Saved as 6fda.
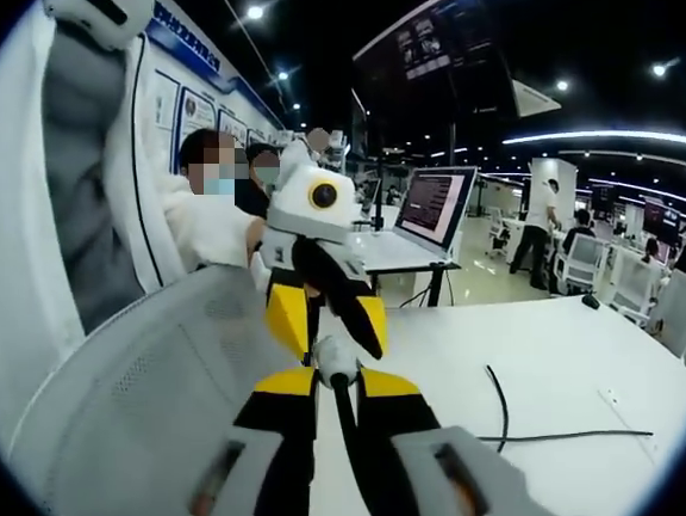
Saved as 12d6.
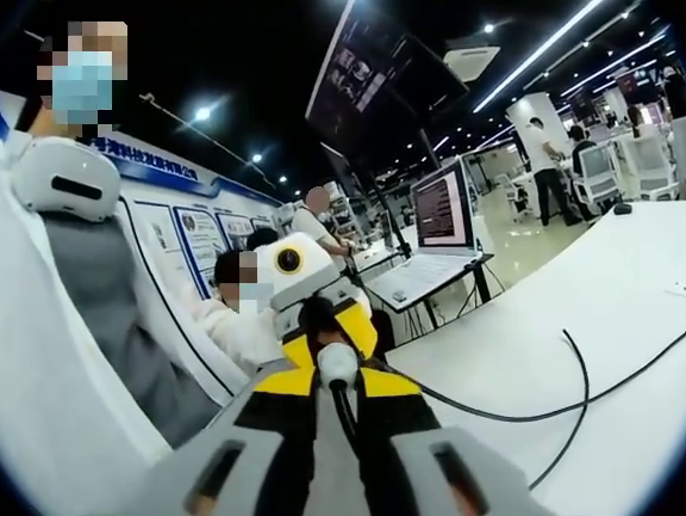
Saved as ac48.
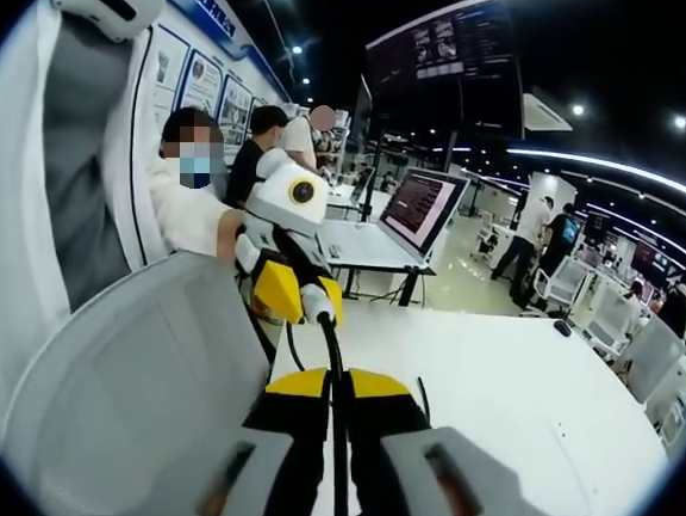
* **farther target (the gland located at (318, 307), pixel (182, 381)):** Pixel (182, 381).
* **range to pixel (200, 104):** 62 in.
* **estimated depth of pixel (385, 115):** 30 in.
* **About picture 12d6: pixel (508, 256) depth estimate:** 103 in.
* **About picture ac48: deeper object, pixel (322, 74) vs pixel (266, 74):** Pixel (322, 74).
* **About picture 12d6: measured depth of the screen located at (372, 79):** 21 in.
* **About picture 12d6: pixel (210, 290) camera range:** 72 in.
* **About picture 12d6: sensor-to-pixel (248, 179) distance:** 141 in.
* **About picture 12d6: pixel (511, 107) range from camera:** 155 in.
